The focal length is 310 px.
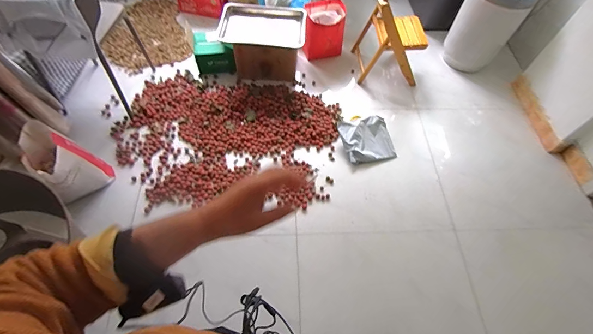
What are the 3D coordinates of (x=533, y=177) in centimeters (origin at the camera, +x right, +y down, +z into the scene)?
(125.0, 5.6, 164.1)

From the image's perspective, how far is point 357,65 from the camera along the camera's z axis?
2.066 meters

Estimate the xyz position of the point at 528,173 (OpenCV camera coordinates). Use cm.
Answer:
(124.3, 3.4, 166.5)

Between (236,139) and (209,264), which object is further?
(236,139)

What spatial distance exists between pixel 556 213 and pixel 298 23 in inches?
65.45

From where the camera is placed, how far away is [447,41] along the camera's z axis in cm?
206.6

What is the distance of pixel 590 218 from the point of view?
65.76 inches

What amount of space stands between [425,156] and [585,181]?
0.828 meters

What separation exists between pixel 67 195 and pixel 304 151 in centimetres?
111.7

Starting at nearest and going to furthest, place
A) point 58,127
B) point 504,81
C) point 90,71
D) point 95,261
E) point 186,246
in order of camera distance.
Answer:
point 95,261 < point 186,246 < point 58,127 < point 90,71 < point 504,81

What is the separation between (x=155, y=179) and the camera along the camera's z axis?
156.4cm

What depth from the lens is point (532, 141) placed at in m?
1.755

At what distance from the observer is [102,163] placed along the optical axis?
153.6 cm

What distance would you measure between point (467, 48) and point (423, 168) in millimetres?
848

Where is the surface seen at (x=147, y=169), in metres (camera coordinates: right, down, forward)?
(-0.769, 0.013, 1.602)

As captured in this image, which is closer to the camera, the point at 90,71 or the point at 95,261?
the point at 95,261

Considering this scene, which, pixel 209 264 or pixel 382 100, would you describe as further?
pixel 382 100

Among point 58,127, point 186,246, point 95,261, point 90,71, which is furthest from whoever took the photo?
point 90,71

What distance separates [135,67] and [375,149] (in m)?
1.546

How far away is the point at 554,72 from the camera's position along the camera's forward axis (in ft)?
5.548

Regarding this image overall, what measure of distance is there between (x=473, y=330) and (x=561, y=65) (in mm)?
1425

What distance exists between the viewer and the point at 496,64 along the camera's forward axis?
6.873 feet

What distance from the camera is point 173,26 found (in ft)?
7.003
